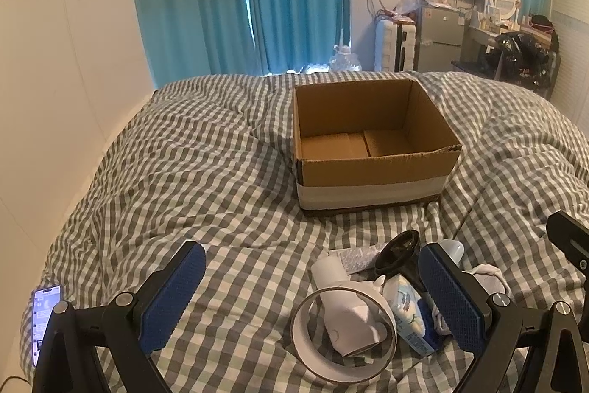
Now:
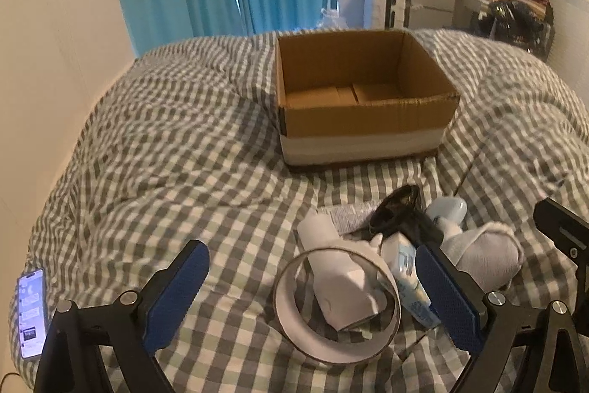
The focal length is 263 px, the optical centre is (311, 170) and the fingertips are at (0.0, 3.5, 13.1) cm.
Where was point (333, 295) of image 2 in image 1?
[340, 327]
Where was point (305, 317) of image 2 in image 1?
[316, 344]
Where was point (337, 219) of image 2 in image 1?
[346, 261]
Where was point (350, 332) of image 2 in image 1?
[354, 358]
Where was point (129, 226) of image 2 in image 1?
[161, 260]
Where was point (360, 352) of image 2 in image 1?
[362, 373]
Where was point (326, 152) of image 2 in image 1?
[338, 199]
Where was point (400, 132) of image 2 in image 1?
[406, 181]
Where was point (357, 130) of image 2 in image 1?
[366, 181]
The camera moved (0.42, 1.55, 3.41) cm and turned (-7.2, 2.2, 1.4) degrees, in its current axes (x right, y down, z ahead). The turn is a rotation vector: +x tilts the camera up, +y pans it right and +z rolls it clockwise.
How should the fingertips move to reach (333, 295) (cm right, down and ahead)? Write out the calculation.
Same point in image 1: (340, 327)
Lens distortion: too large to triangulate
Depth ≈ 17.7 cm
Right of the camera ≈ 1.6 cm
Down from the camera ≈ 9.2 cm
Offset = (right, down, depth) - fingertips = (1.6, 9.2, 17.7) - (0.0, 3.5, 13.1) = (1.6, 5.7, 4.6) cm
Would closing now pinch that exact spot? no
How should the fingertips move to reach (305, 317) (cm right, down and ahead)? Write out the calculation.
Same point in image 1: (316, 344)
Lens distortion: too large to triangulate
Depth ≈ 17.4 cm
Right of the camera ≈ -0.4 cm
Down from the camera ≈ 11.0 cm
Offset = (right, down, depth) - fingertips = (-0.4, 11.0, 17.4) - (0.0, 3.5, 13.1) = (-0.4, 7.5, 4.3) cm
Would closing now pinch that exact spot? no
